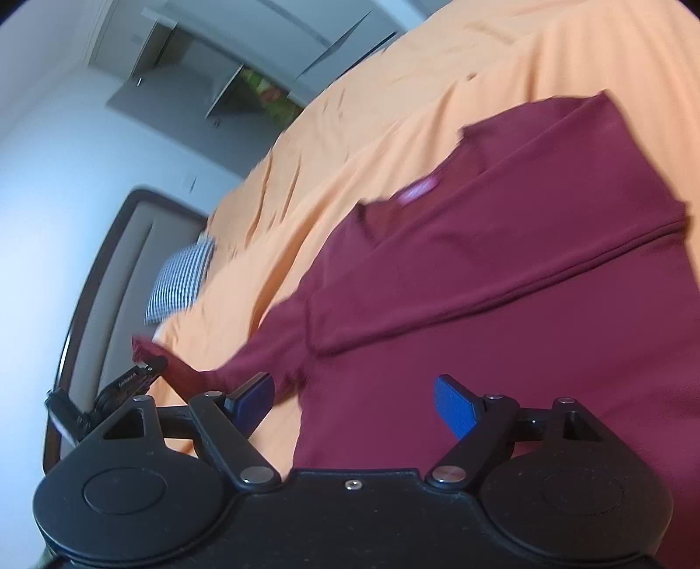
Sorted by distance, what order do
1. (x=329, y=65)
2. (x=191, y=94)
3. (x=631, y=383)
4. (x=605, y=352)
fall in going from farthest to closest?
(x=191, y=94)
(x=329, y=65)
(x=605, y=352)
(x=631, y=383)

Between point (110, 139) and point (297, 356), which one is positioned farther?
point (110, 139)

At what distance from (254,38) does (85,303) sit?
6.799ft

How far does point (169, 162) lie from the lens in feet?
6.936

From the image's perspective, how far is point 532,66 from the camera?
0.856 feet

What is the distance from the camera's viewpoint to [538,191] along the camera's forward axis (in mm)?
237

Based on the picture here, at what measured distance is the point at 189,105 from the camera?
230.8 cm

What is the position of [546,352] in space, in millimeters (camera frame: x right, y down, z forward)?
(128, 33, 197)

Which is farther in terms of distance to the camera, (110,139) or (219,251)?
(110,139)

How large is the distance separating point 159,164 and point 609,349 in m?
2.763

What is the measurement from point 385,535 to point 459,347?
8.72 inches

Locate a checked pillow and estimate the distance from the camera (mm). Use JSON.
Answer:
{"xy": [184, 280], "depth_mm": 1443}

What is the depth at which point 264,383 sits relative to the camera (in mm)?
112

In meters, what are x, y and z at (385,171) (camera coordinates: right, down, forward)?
(0.035, -0.171, 0.406)

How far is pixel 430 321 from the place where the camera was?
0.917 ft

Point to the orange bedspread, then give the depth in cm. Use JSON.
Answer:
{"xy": [372, 145], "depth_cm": 45.1}

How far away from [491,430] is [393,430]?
203 mm

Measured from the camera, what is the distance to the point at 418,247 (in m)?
0.324

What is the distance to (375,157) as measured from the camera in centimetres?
43.2
